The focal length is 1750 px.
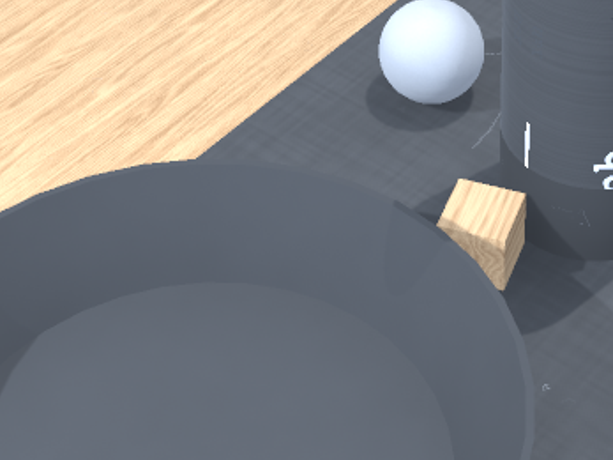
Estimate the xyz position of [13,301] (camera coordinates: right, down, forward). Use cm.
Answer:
(-11.0, 2.7, 67.0)

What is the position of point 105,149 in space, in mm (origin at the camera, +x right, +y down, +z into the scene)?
(-195, -78, 1716)

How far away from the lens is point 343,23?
6.006ft

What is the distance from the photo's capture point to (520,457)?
1.874 feet

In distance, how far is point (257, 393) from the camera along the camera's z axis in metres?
0.650

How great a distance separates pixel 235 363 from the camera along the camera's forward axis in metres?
0.661

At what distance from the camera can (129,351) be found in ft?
2.193

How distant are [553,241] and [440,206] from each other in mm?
53

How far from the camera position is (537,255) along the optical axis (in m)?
0.695

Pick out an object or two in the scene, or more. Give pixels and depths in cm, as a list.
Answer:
- cube (486,227): 66.9 cm
- ball (431,50): 72.9 cm

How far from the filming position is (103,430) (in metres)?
0.643

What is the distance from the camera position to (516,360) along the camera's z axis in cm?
60.1
